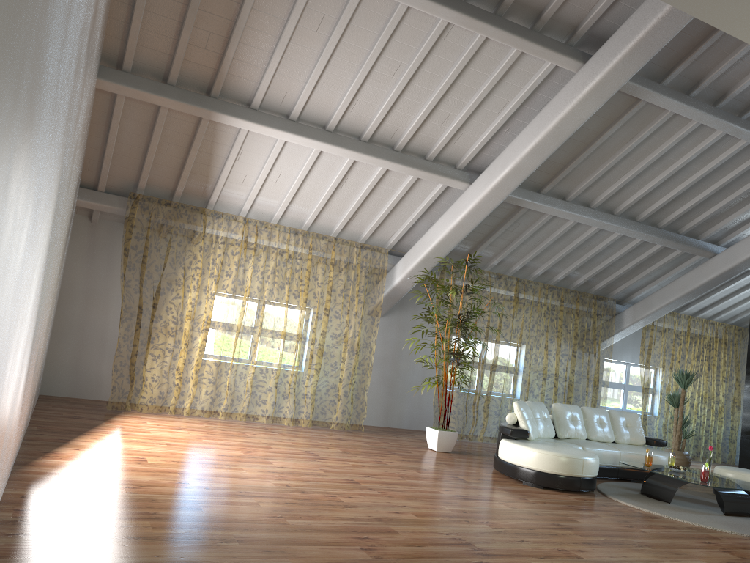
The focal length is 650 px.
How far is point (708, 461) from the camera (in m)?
6.694
